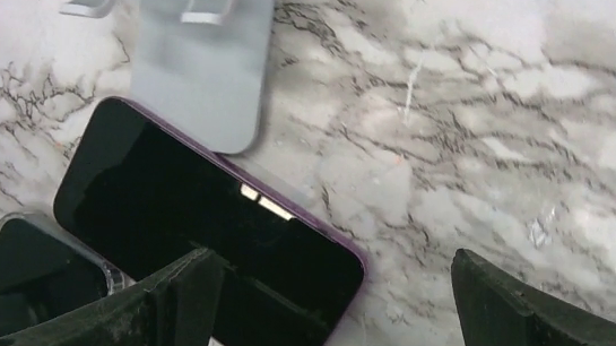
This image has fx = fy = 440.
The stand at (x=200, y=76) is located 4.4 in from the end effector's fingertips.
